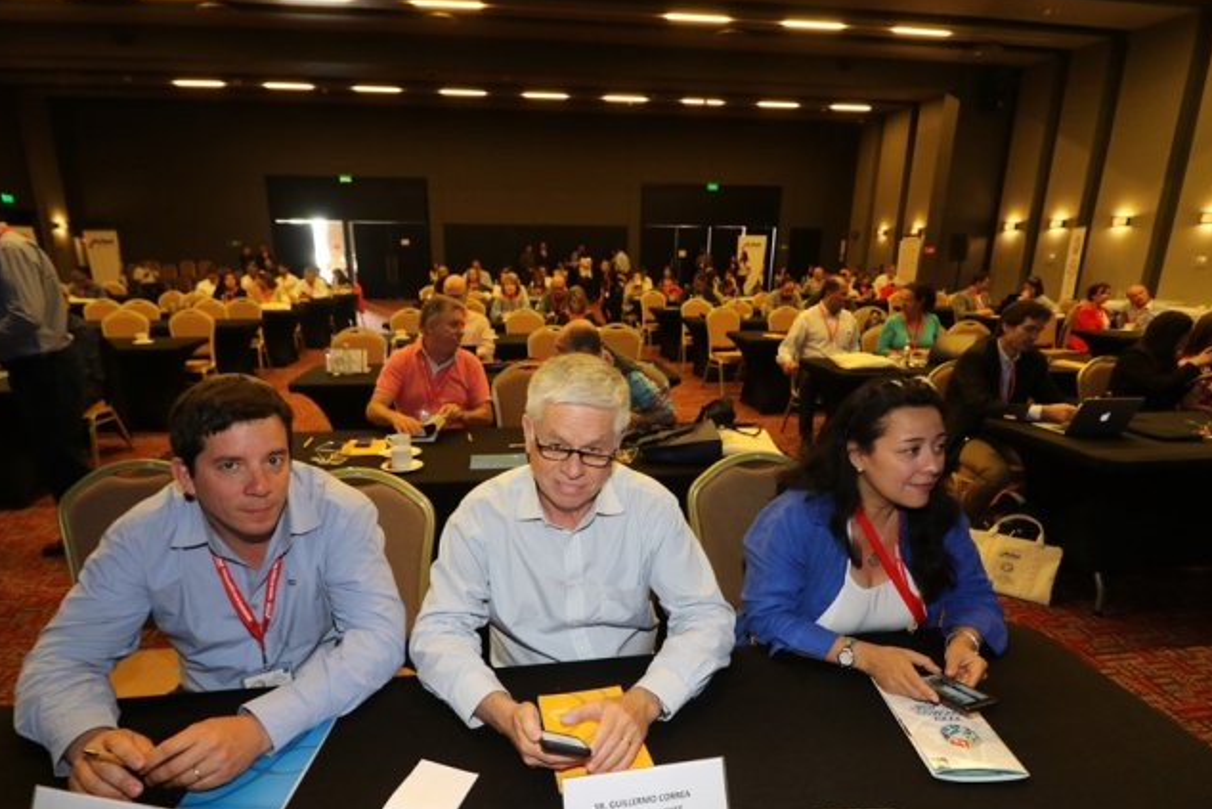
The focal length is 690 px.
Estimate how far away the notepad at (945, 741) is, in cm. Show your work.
Opposite edges: (879, 690), (1028, 776)
True size ≈ 28.3 cm
Size in the image = sqrt((1028 - 879)^2 + (776 - 690)^2) = 172 px
Depth = focal length * true size / size in the image = 690 * 28.3 / 172 = 113.5 cm
